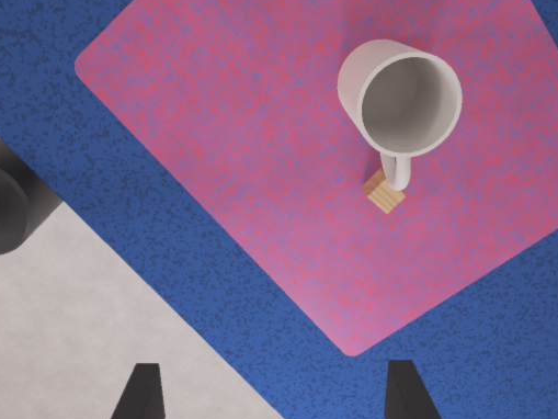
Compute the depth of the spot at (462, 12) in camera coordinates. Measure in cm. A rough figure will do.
The camera is 39 cm from the spot at (462, 12).

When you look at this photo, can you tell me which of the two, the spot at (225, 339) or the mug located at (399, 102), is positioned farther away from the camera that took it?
That would be the spot at (225, 339).

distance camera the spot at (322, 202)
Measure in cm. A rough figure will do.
45 cm or so.

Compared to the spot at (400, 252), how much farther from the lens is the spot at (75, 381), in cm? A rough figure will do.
Approximately 89 cm.

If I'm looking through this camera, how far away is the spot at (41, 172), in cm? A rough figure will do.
Roughly 43 cm from the viewpoint.

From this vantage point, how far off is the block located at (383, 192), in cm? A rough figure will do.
42 cm, roughly.

